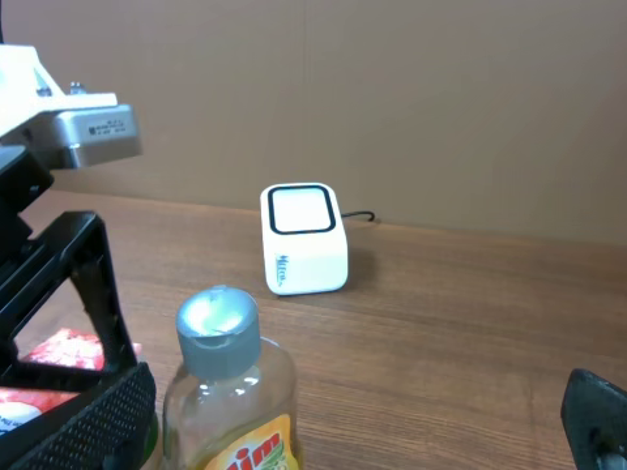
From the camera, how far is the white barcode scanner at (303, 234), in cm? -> 46.4 cm
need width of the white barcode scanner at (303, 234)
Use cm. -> 9.0 cm
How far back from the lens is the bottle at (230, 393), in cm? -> 16.8 cm
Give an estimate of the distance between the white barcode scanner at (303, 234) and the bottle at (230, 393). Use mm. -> 303 mm
